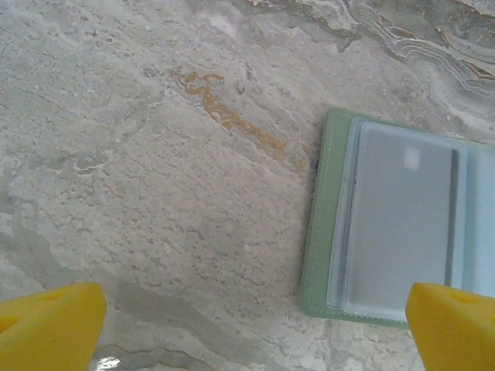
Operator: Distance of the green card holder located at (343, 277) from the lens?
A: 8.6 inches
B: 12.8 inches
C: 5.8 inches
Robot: C
